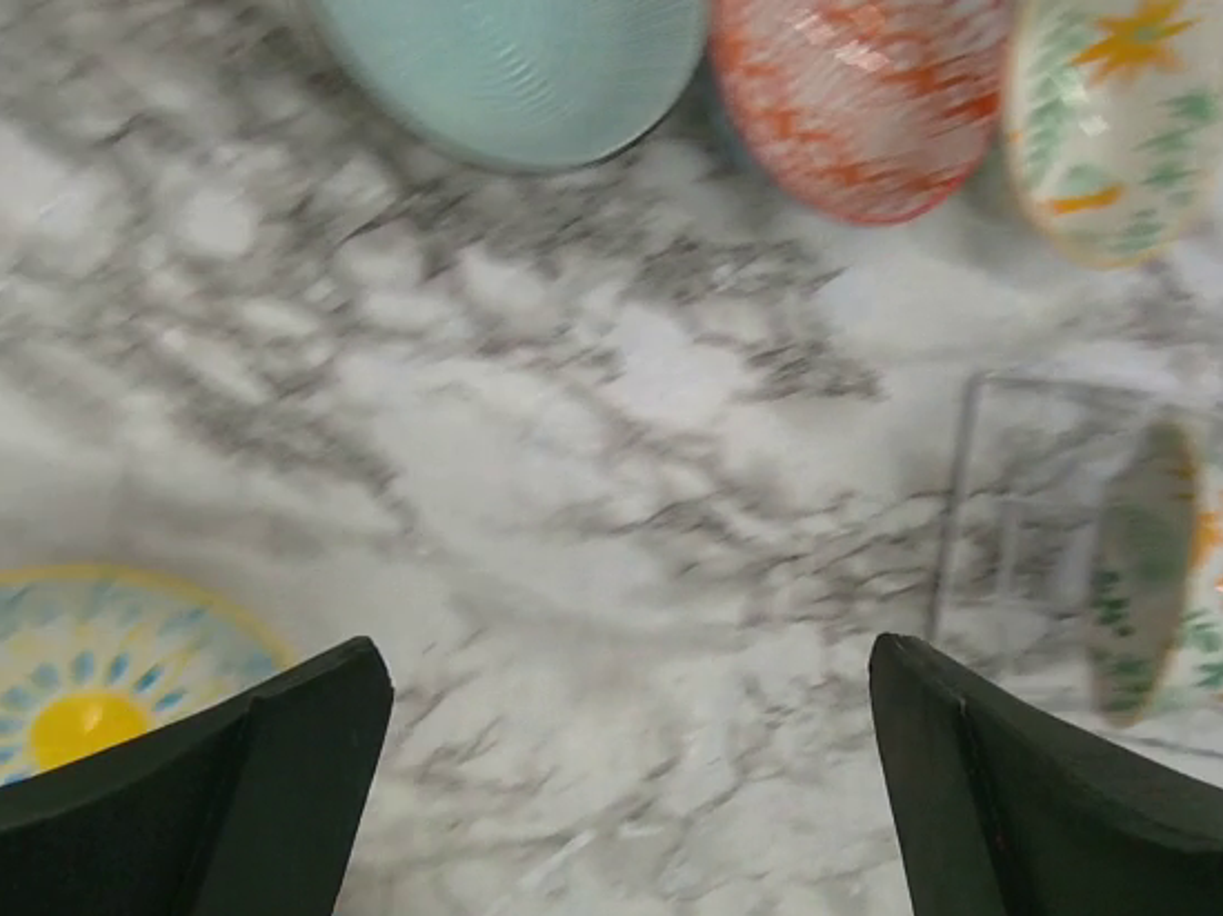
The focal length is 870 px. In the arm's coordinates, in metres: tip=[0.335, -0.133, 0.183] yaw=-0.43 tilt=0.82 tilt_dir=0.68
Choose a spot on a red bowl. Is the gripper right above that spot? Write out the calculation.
Red bowl: at (863, 101)
Where the gripper would land: (430, 527)
Gap right in the picture ≈ 0.160 m
Gap up in the picture ≈ 0.154 m
Picture right, in the arm's axes = (cos(yaw), sin(yaw)) = (cos(-0.43), sin(-0.43)) = (0.909, -0.417)
Picture up, in the arm's axes = (-sin(yaw), cos(yaw)) = (0.417, 0.909)
Move = gap right · picture right + gap up · picture up = 0.160 · (0.909, -0.417) + 0.154 · (0.417, 0.909) = (0.210, 0.073) m
Target = tip + move = (0.335, -0.133) + (0.210, 0.073) = (0.545, -0.060) m
Distance to move = √(0.210² + 0.073²) = 0.222 m
Lined up (within 0.02 m)? 0.222 ≥ 0.02, so no
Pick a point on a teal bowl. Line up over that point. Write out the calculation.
Teal bowl: at (512, 83)
Where the gripper would land: (430, 527)
Gap right in the picture ≈ 0.026 m
Gap up in the picture ≈ 0.141 m
Picture right, in the arm's axes = (cos(yaw), sin(yaw)) = (cos(-0.43), sin(-0.43)) = (0.909, -0.417)
Picture up, in the arm's axes = (-sin(yaw), cos(yaw)) = (0.417, 0.909)
Move = gap right · picture right + gap up · picture up = 0.026 · (0.909, -0.417) + 0.141 · (0.417, 0.909) = (0.082, 0.117) m
Target = tip + move = (0.335, -0.133) + (0.082, 0.117) = (0.417, -0.016) m
Distance to move = √(0.082² + 0.117²) = 0.143 m
Lined up before the move (within 0.02 m)? 0.143 ≥ 0.02, so no
